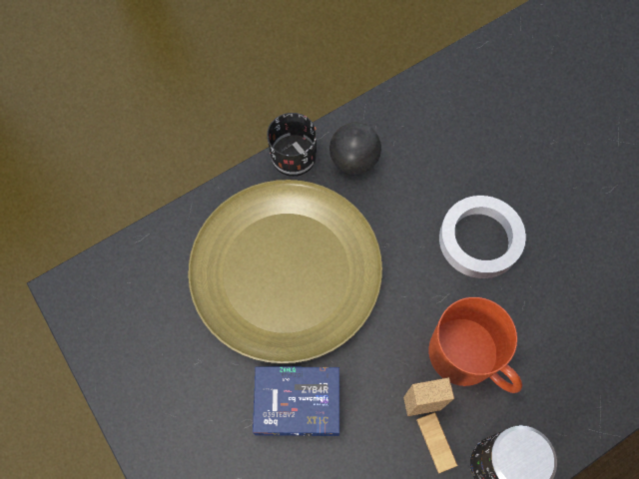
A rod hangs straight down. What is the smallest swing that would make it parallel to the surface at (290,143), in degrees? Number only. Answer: 90
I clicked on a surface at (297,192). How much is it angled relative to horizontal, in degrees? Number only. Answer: 24
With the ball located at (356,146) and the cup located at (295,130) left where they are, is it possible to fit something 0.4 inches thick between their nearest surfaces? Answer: yep
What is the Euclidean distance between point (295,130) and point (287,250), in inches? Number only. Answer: 6.9
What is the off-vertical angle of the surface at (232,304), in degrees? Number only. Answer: 84
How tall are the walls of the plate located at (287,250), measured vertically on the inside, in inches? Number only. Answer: 0.7
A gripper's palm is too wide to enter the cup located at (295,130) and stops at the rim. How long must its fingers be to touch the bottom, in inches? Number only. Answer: 2.1
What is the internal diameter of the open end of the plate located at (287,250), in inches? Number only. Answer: 9.7
